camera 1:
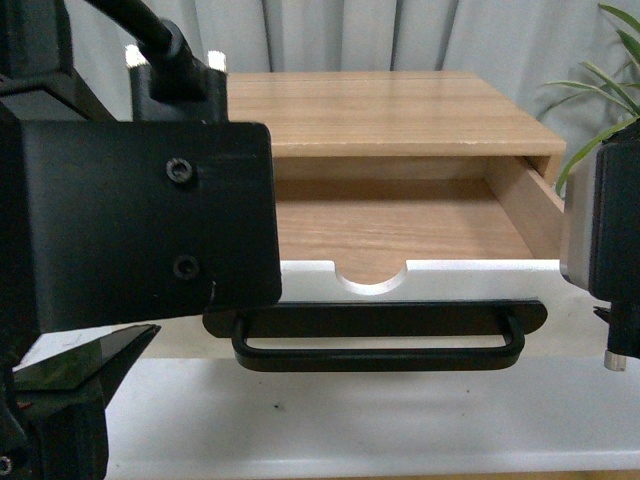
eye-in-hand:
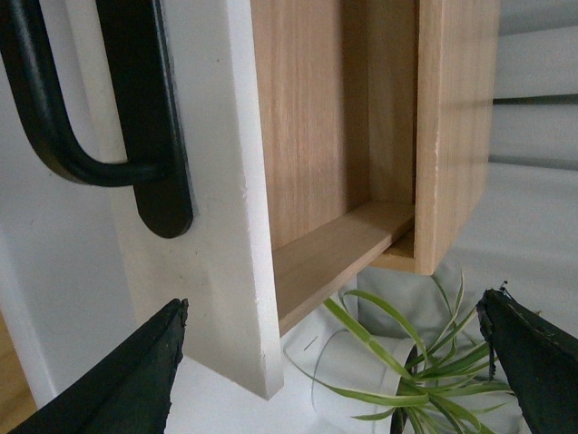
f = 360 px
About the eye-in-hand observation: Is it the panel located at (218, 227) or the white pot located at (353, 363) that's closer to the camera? The panel, it seems.
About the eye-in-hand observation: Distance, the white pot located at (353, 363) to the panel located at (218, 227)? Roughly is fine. My estimate is 48 centimeters.
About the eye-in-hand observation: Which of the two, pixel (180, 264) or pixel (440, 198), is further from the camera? Pixel (440, 198) is farther.
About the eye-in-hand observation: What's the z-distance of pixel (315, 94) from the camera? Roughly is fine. Estimated at 24 centimeters.
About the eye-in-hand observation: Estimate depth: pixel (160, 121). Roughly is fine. 11 centimeters, roughly.
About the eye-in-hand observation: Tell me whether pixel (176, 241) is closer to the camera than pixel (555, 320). Yes.
